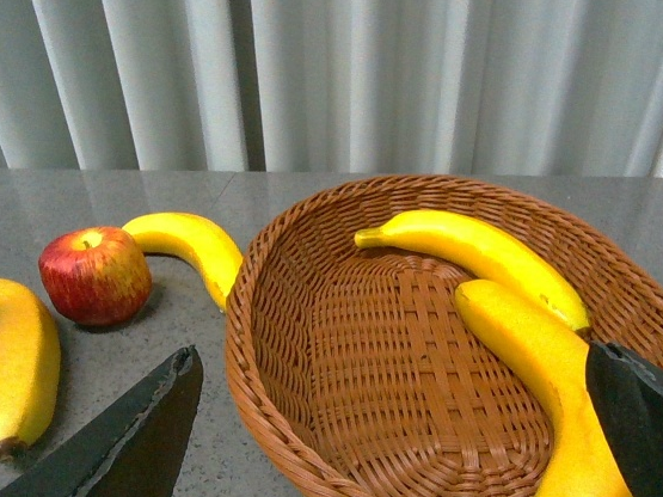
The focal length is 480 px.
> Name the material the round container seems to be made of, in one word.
Wicker
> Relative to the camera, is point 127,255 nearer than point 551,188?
Yes.
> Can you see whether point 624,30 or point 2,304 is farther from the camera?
Point 624,30.
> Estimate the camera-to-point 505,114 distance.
63.2 cm.
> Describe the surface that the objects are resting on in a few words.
A grey, stone-like tabletop
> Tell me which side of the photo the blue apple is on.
The apple is on the left side, but it is red and yellow, not blue.
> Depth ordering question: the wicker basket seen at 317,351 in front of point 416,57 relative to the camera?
Yes.
